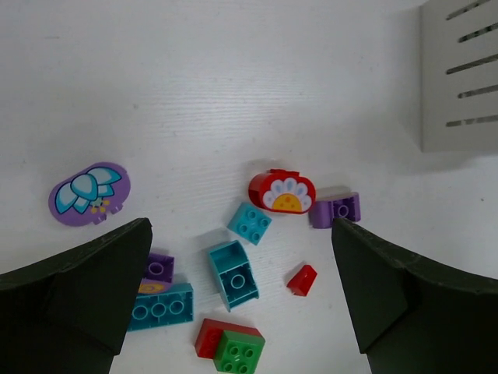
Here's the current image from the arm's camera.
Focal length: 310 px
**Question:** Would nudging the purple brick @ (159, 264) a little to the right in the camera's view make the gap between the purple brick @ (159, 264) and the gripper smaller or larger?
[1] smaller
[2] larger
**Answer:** 1

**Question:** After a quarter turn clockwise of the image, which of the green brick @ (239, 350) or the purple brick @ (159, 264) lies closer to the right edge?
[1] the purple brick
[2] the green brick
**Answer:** 1

